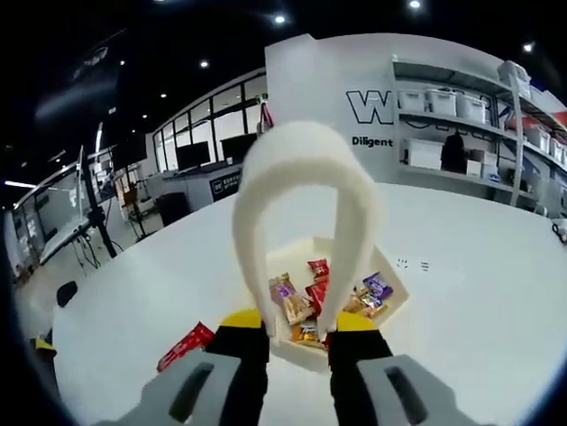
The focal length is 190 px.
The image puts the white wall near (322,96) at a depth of 2033 millimeters.
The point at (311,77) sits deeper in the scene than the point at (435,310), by 1809 millimeters.
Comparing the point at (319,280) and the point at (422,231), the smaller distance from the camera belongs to the point at (319,280).
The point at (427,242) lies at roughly 310 millimeters from the camera.
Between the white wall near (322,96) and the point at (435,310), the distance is 2480 millimeters.
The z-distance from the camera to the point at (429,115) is 1169 millimeters.
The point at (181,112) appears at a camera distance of 3982 millimeters.
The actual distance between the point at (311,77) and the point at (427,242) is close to 2469 millimeters.
